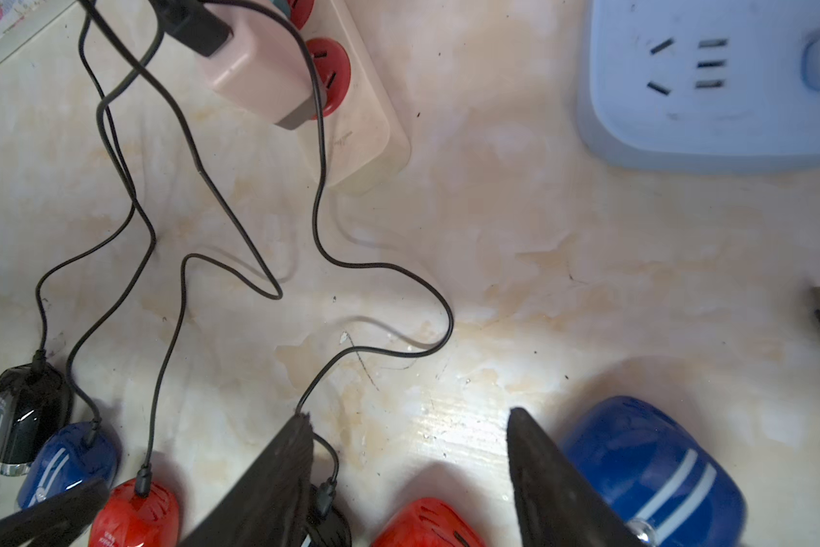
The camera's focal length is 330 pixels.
(1) How far must the end effector travel sideways and vertically to aim directly at the red shaver at pixel [132, 519]? In m, please.
Solution: 0.17 m to the left, then 0.15 m down
(2) The gripper must shift which way to line up with the cream strip at pixel [359, 116], left or right?
Solution: left
(3) What's the forward offset of the cream strip at pixel [359, 116] from the fingertips along the tool axis? In m, please.
Solution: 0.10 m
